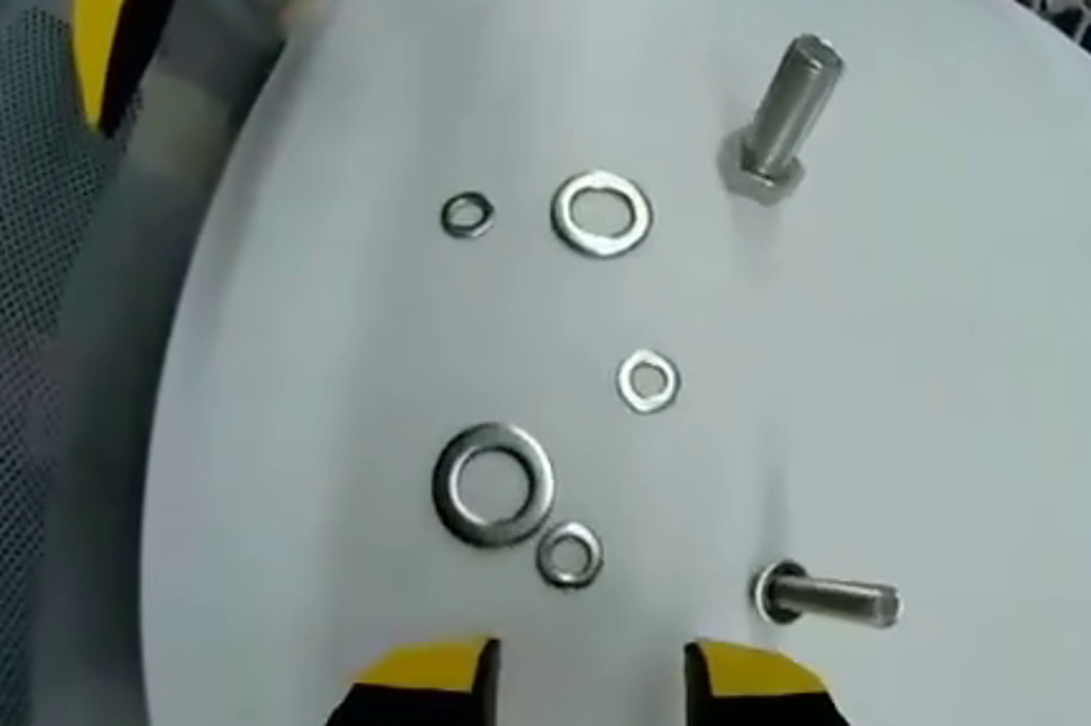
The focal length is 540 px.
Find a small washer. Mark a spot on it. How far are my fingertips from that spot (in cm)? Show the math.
Where the fingertips would meet: at (586, 655), depth ≈ 12.5 cm
Small washer: at (569, 531), depth ≈ 15.1 cm
Forward = object depth − fingertip depth = 15.1 − 12.5 = 2.6 cm
Right of the fingertips ≈ -0.4 cm
Down from the fingertips ≈ -2.7 cm
Straight-line distance = √(forward² + right² + down²) = √(2.6² + (-0.4)² + (-2.7)²) = 3.8 cm
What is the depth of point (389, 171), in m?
0.180
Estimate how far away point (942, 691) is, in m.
0.142
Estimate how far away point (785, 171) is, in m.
0.173
